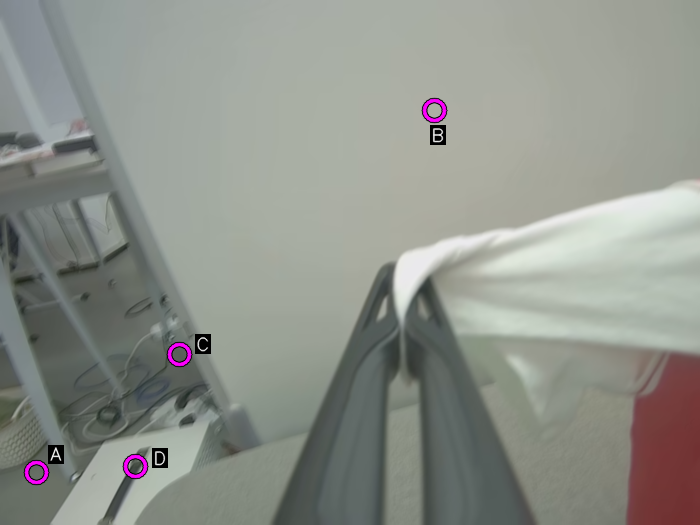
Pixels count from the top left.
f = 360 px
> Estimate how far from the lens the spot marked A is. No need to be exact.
107 cm.
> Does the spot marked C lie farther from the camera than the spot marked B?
Yep.
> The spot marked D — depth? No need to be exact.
81 cm.
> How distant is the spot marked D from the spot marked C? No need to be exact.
72 cm.
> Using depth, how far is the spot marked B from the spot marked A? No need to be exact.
143 cm.
